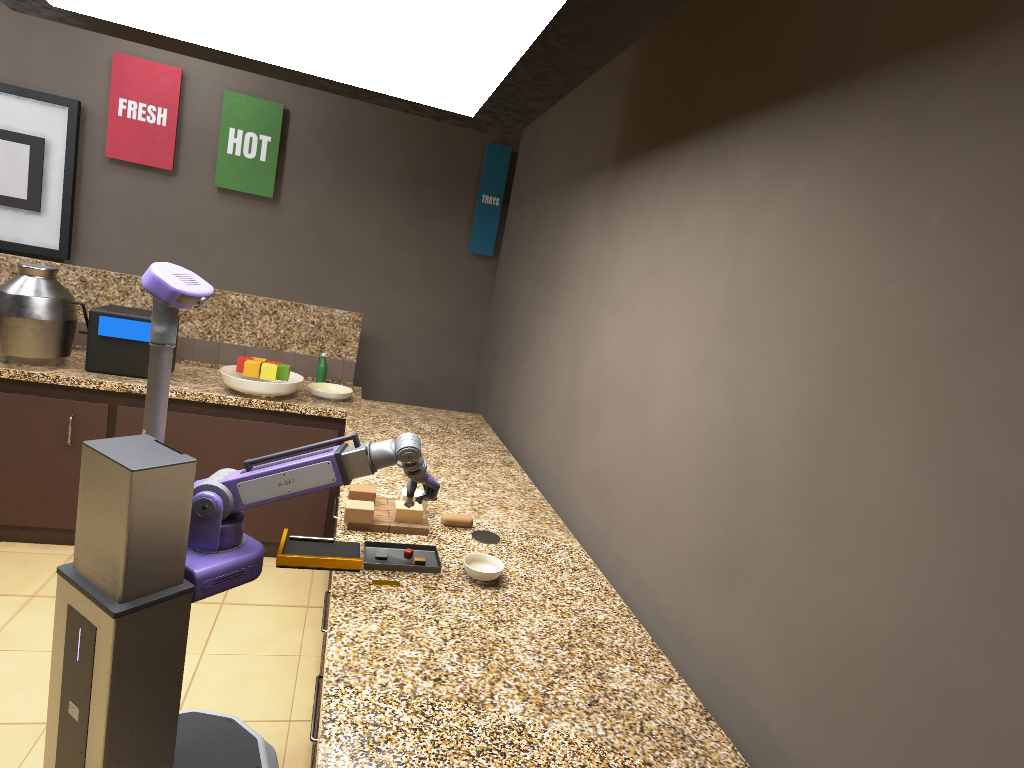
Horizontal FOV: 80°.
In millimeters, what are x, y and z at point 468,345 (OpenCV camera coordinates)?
(-330, -292, 4597)

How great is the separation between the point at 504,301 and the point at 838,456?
307.3 cm

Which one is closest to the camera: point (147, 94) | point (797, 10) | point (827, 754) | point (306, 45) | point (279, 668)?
point (827, 754)

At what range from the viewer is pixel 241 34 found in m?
1.881

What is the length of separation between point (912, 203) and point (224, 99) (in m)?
4.027

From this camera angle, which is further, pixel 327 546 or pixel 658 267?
pixel 658 267

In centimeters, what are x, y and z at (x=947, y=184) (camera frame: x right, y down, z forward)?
(77.6, -35.6, 108.0)

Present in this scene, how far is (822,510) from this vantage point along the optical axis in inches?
49.12

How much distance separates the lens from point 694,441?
67.89 inches

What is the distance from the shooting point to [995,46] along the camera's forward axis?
1.030m

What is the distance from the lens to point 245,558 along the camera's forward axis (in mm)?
1613

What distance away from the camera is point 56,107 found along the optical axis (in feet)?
11.960

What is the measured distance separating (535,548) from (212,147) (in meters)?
3.465

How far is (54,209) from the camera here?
3746 mm

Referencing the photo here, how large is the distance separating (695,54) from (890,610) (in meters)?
1.792

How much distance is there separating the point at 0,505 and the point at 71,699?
2.275 meters

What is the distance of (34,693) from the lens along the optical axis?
2.226 meters

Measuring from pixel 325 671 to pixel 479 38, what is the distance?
1.546 m

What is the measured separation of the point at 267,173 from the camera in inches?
157.48

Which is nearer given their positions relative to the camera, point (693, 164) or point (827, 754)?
point (827, 754)

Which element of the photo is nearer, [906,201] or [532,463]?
[906,201]

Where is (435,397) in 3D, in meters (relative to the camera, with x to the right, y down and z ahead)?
(-0.583, 0.103, 4.616)

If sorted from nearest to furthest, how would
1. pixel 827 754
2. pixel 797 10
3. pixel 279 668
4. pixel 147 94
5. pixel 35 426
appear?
pixel 827 754 → pixel 797 10 → pixel 279 668 → pixel 35 426 → pixel 147 94
